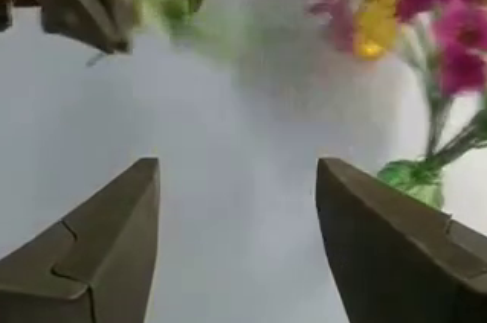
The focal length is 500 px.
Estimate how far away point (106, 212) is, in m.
0.077
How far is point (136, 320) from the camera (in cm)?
8.2
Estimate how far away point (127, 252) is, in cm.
7.3
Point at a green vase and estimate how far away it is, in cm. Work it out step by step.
Location: (411, 177)
Opposite edges: (388, 163), (441, 189)
Size in pixels = sqrt((441 - 388)^2 + (189 - 163)^2) = 59 px
Actual size: about 5.2 cm
Depth = focal length * actual size / size in pixels = 500 * 5.2 / 59 = 44.1 cm
